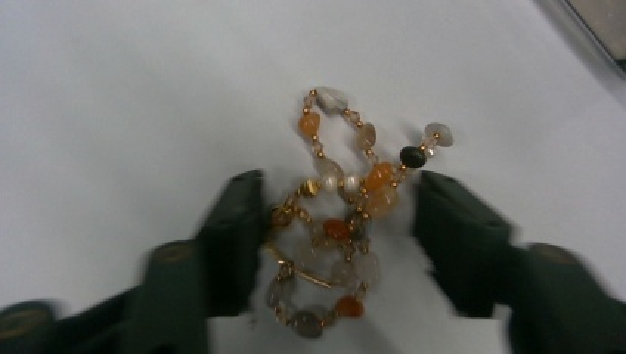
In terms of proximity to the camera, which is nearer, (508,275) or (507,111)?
(508,275)

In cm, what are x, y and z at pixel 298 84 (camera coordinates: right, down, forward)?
(-0.5, -3.1, 10.8)

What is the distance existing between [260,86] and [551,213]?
0.107 metres

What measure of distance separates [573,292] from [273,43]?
102 mm

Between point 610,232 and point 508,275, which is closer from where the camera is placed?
point 508,275

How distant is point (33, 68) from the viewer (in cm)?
10.8

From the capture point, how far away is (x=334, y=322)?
0.108 meters

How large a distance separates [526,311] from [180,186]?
0.327 ft

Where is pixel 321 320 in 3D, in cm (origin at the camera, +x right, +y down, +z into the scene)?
(0.3, 4.8, 10.5)

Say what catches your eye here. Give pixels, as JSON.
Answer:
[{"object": "beaded bracelet", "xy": [335, 227]}]

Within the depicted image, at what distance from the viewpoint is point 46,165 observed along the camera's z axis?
4.26 inches

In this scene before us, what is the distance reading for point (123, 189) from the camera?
0.108 metres

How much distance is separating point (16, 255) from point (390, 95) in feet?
0.454

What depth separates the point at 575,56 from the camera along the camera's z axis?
0.353 ft

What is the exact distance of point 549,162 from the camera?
4.24 inches

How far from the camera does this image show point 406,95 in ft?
0.354

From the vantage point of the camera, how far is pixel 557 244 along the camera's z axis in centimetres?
10.8
